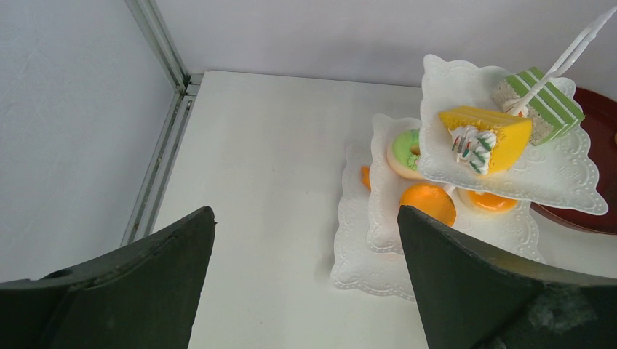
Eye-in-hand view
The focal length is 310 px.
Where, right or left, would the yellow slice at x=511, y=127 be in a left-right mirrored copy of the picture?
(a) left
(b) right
a
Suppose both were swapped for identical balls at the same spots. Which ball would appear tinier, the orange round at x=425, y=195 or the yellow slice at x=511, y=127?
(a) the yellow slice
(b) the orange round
b
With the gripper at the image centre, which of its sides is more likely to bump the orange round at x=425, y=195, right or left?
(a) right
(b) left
a
